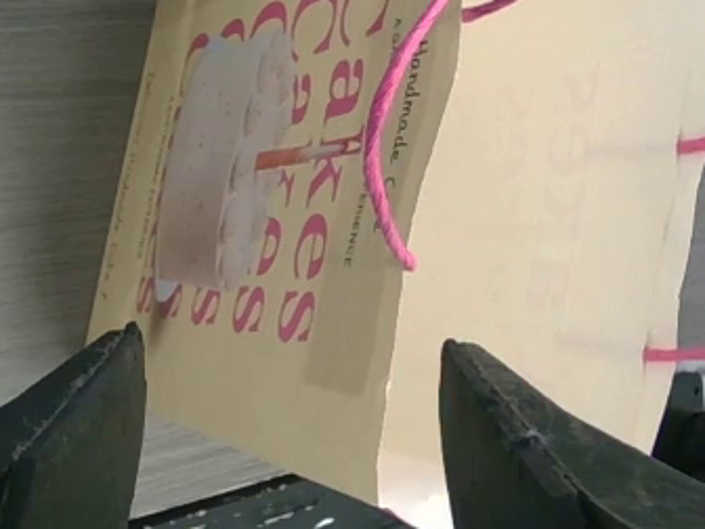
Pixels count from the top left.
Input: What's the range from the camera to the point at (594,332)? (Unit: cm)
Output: 30.0
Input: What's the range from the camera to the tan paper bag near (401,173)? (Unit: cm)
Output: 25.8
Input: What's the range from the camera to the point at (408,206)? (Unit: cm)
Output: 25.2
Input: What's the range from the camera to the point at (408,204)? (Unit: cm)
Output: 25.2
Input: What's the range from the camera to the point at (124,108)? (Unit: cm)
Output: 47.8
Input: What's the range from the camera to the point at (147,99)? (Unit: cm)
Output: 46.9
